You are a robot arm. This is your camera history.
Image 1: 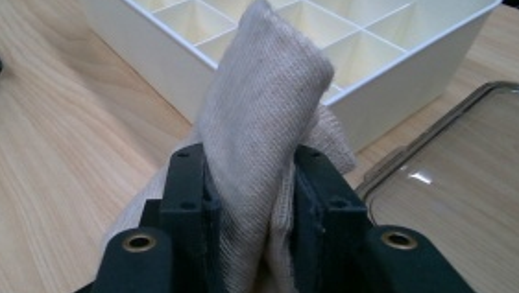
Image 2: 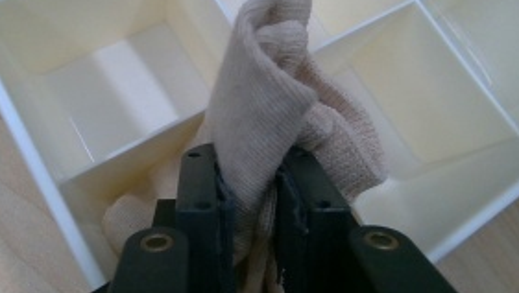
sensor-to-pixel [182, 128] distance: 96 mm.
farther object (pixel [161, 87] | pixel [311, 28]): Pixel [311, 28].
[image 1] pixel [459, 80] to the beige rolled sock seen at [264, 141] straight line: 300 mm.
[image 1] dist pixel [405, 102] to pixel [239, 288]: 217 mm.
